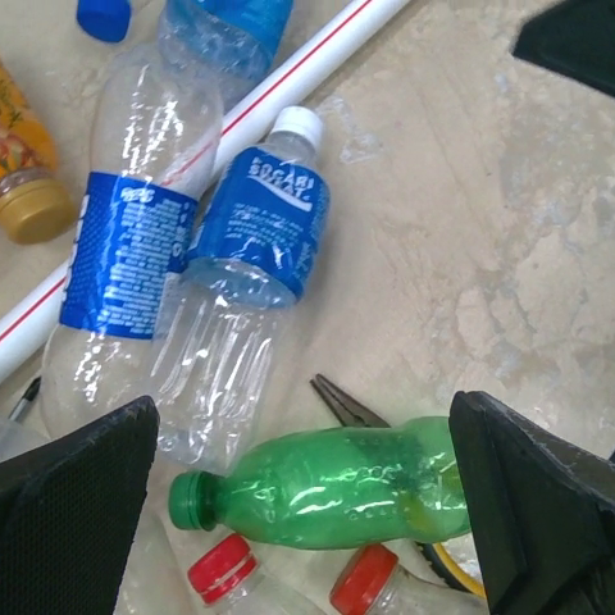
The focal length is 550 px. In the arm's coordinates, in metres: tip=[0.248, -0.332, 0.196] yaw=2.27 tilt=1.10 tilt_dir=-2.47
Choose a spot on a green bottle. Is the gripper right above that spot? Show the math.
Green bottle: pixel (344, 487)
Where the gripper would land: (308, 428)
Offset right in the picture ≈ 0.017 m
Offset up in the picture ≈ -0.028 m
Picture right, in the arm's axes = (cos(yaw), sin(yaw)) = (cos(2.27), sin(2.27)) = (-0.644, 0.765)
Picture up, in the arm's axes = (-sin(yaw), cos(yaw)) = (-0.765, -0.644)
Move = offset right × picture right + offset up × picture up = 0.017 × (-0.644, 0.765) + (-0.028) × (-0.765, -0.644) = (0.010, 0.031) m
Target = tip + move = (0.248, -0.332) + (0.010, 0.031) = (0.258, -0.301) m
Length of the move = √(0.010² + 0.031²) = 0.033 m
Lined up (within 0.02 m)? 0.033 ≥ 0.02, so no
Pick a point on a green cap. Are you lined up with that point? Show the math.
Green cap: pixel (192, 486)
Where the gripper would land: (308, 428)
Offset right in the picture ≈ -0.061 m
Offset up in the picture ≈ -0.030 m
Picture right, in the arm's axes = (cos(yaw), sin(yaw)) = (cos(2.27), sin(2.27)) = (-0.644, 0.765)
Picture up, in the arm's axes = (-sin(yaw), cos(yaw)) = (-0.765, -0.644)
Move = offset right × picture right + offset up × picture up = -0.061 × (-0.644, 0.765) + (-0.030) × (-0.765, -0.644) = (0.062, -0.027) m
Target = tip + move = (0.248, -0.332) + (0.062, -0.027) = (0.310, -0.359) m
Length of the move = √(0.062² + (-0.027)²) = 0.068 m
Lined up (within 0.02 m)? 0.068 ≥ 0.02, so no
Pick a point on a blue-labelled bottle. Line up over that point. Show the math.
Blue-labelled bottle: pixel (260, 231)
Where the gripper would land: (308, 428)
Offset right in the picture ≈ -0.027 m
Offset up in the picture ≈ 0.096 m
Picture right, in the arm's axes = (cos(yaw), sin(yaw)) = (cos(2.27), sin(2.27)) = (-0.644, 0.765)
Picture up, in the arm's axes = (-sin(yaw), cos(yaw)) = (-0.765, -0.644)
Move = offset right × picture right + offset up × picture up = -0.027 × (-0.644, 0.765) + 0.096 × (-0.765, -0.644) = (-0.056, -0.082) m
Target = tip + move = (0.248, -0.332) + (-0.056, -0.082) = (0.192, -0.414) m
Length of the move = √((-0.056)² + (-0.082)²) = 0.099 m
Lined up before moving (within 0.02 m)? 0.099 ≥ 0.02, so no
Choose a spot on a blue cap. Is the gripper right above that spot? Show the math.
Blue cap: pixel (105, 26)
Where the gripper would land: (308, 428)
Offset right in the picture ≈ -0.131 m
Offset up in the picture ≈ 0.239 m
Picture right, in the arm's axes = (cos(yaw), sin(yaw)) = (cos(2.27), sin(2.27)) = (-0.644, 0.765)
Picture up, in the arm's axes = (-sin(yaw), cos(yaw)) = (-0.765, -0.644)
Move = offset right × picture right + offset up × picture up = -0.131 × (-0.644, 0.765) + 0.239 × (-0.765, -0.644) = (-0.098, -0.254) m
Target = tip + move = (0.248, -0.332) + (-0.098, -0.254) = (0.150, -0.586) m
Length of the move = √((-0.098)² + (-0.254)²) = 0.272 m
Lined up (within 0.02 m)? 0.272 ≥ 0.02, so no
